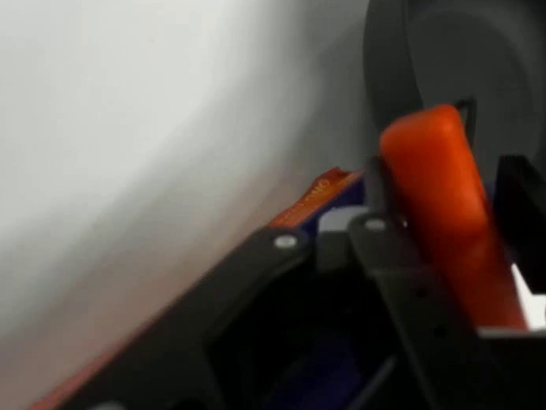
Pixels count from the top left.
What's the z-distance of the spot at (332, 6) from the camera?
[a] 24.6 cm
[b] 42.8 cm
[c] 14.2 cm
[a] 24.6 cm
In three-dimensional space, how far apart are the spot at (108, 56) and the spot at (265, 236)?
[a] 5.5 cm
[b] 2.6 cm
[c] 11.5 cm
[c] 11.5 cm
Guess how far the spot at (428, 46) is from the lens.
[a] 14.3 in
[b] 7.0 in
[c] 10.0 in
[c] 10.0 in
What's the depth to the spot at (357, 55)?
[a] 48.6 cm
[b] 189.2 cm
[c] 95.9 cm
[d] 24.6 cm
[d] 24.6 cm
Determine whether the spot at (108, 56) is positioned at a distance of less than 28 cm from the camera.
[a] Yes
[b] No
[a] Yes
